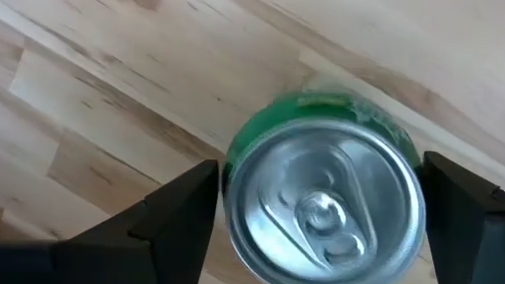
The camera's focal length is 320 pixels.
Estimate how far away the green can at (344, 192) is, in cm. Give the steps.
Real size ≈ 5.3 cm
Edge pixels: (224, 192), (421, 192)
Apparent size = 421 − 224 = 197 px
Depth = focal length × real size / apparent size = 320 × 5.3 / 197 = 8.6 cm
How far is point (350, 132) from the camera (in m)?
0.08
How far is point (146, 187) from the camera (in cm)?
23.2
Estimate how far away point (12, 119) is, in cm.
23.3
